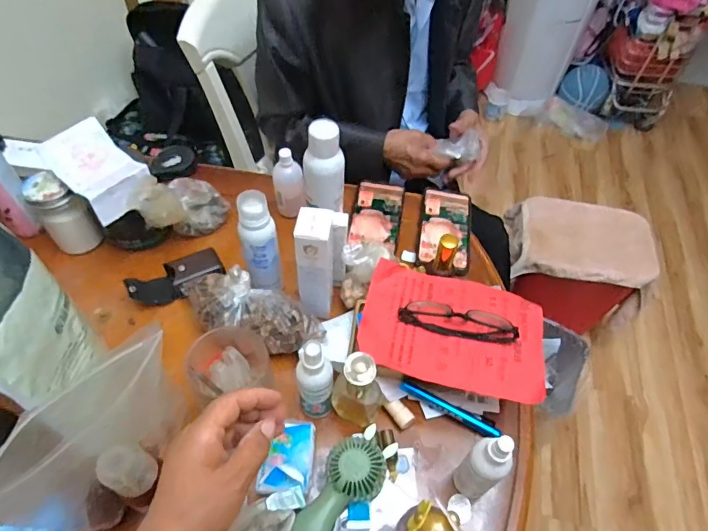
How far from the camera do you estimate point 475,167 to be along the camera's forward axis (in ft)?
2.993

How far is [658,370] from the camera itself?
137.6cm

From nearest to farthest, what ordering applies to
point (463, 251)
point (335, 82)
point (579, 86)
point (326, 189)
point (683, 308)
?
point (326, 189) < point (463, 251) < point (335, 82) < point (683, 308) < point (579, 86)

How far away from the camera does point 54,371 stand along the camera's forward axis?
1.217 ft

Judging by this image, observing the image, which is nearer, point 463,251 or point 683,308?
point 463,251

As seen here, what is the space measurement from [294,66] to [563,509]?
120.5 cm

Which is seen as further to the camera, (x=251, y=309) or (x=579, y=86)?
(x=579, y=86)

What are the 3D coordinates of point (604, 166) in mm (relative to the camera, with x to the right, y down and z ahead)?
(1059, -409, 1976)

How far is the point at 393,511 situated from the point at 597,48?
2248mm

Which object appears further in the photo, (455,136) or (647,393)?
(647,393)

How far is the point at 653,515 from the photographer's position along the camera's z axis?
3.703ft

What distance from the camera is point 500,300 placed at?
55.1 cm

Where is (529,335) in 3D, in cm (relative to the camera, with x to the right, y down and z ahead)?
(20.3, 8.3, 52.0)

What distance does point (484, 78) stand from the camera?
2195 millimetres

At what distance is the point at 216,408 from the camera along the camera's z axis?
1.040 feet

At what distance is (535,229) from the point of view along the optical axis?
1245 mm

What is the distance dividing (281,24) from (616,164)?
1.710 m

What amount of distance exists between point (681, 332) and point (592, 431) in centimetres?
50.1

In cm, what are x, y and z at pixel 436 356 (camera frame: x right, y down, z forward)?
(9.2, 10.3, 50.1)

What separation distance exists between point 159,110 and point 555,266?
44.56 inches

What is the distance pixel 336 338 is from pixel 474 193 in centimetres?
137.2

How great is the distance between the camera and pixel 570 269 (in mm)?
1162

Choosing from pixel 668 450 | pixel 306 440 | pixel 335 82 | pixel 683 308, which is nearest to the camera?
pixel 306 440
